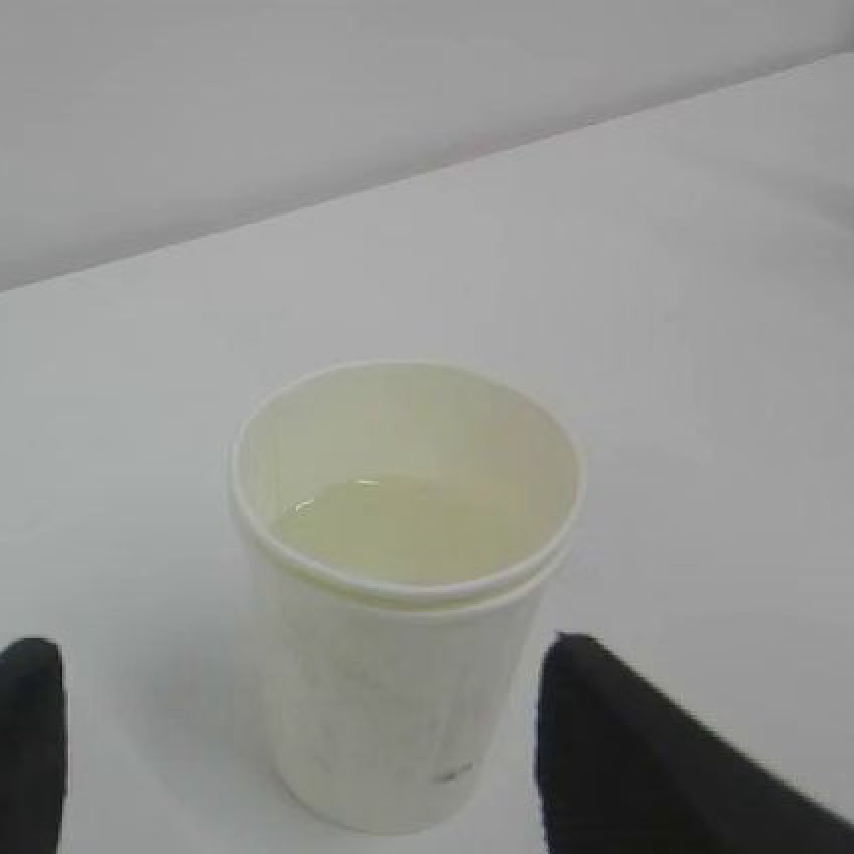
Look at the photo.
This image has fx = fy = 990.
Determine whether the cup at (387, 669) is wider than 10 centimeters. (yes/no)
no
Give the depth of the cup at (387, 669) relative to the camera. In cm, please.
18.6 centimeters
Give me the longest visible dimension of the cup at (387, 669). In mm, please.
107 millimeters
